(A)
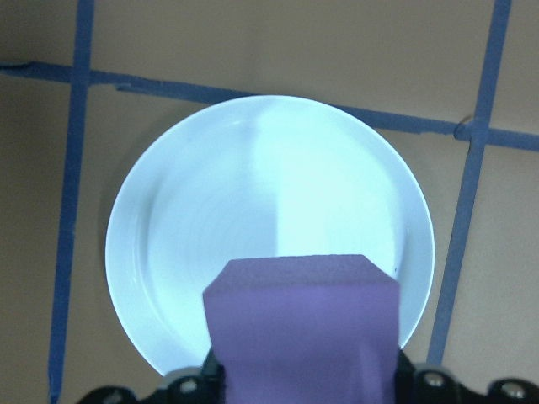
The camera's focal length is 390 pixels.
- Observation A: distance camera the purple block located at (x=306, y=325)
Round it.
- 12 centimetres
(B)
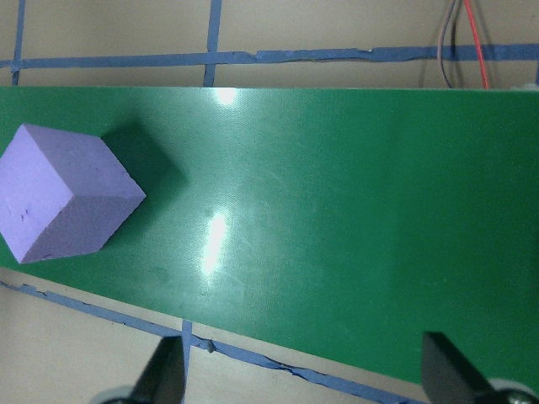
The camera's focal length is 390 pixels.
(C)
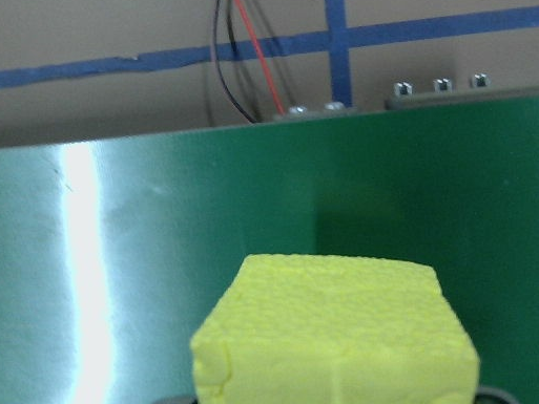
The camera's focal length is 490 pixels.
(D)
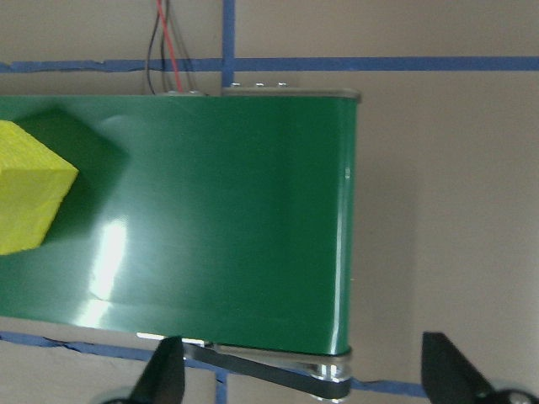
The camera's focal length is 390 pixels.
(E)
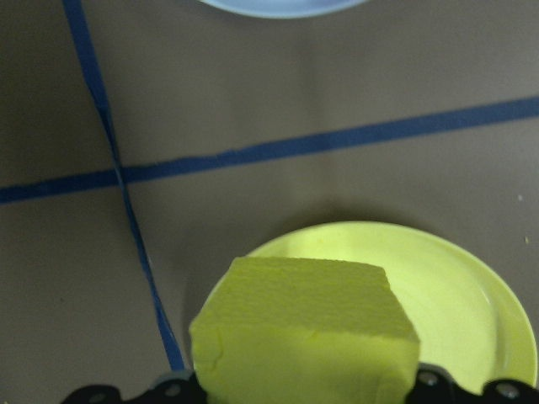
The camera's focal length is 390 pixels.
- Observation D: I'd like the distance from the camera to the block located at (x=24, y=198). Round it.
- 23 centimetres
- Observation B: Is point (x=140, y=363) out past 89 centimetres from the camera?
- no
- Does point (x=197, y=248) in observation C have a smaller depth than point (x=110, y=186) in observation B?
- yes
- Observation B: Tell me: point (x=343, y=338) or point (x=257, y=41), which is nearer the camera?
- point (x=343, y=338)
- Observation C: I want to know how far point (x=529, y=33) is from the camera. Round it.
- 23 centimetres
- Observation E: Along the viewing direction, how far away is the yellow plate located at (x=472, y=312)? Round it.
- 23 centimetres
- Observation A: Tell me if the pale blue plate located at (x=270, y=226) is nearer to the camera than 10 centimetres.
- no
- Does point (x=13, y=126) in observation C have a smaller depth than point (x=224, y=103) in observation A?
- no
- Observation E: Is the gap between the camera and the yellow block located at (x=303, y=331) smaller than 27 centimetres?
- yes
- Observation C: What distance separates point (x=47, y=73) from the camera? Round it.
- 27 centimetres
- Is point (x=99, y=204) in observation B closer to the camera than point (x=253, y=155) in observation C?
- no
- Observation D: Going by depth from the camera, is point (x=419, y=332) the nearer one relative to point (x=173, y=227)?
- no
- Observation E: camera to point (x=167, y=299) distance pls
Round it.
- 25 centimetres
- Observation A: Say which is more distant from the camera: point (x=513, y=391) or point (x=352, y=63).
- point (x=352, y=63)
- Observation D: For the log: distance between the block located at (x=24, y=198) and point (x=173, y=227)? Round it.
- 9 centimetres
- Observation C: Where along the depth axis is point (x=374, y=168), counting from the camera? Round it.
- 18 centimetres
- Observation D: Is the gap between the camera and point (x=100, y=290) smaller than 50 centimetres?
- yes
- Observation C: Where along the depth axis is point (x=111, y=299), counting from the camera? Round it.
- 21 centimetres
